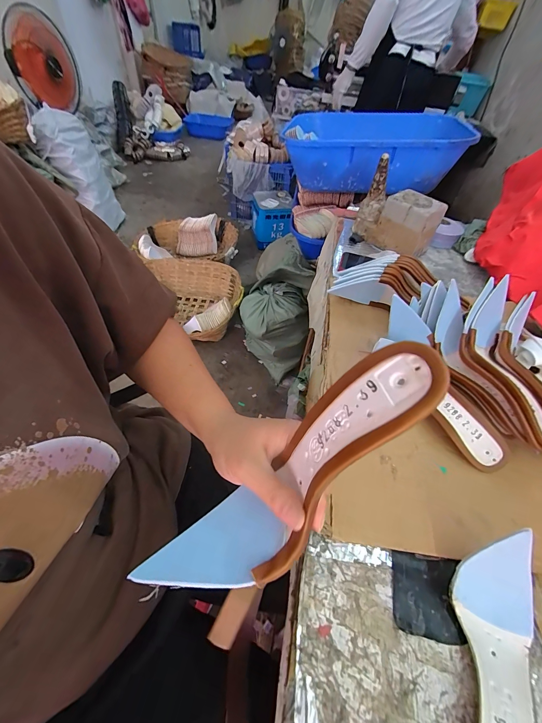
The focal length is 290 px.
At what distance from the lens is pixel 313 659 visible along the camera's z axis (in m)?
0.27

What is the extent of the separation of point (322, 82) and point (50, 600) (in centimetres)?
284.8

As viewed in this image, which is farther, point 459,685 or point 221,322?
point 221,322

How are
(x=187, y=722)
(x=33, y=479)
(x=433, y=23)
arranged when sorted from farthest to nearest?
(x=433, y=23) → (x=187, y=722) → (x=33, y=479)

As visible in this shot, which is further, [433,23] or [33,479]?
[433,23]

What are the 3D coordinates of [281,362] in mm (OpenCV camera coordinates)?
(49, 6, 1337)

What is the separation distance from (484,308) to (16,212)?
1.762ft

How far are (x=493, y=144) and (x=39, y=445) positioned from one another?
2186mm

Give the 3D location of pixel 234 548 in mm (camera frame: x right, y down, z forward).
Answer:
(-26, 133, 206)

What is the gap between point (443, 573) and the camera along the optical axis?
0.32 m

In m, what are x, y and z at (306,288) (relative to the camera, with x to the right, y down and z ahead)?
(0.143, -0.296, 1.168)

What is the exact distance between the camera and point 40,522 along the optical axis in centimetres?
18.8

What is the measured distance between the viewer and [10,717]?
244mm

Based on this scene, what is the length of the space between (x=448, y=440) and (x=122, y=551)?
42.5 centimetres

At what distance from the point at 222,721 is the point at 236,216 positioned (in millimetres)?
2757

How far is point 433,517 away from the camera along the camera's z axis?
1.115ft

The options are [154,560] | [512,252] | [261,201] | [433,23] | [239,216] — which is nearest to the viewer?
[154,560]

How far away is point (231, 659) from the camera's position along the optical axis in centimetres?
33.1

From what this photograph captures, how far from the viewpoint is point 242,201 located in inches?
90.71

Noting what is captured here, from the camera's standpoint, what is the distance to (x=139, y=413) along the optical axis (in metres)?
0.47

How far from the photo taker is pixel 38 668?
0.821 ft

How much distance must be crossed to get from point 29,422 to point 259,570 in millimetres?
176

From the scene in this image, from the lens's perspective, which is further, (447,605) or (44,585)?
(447,605)
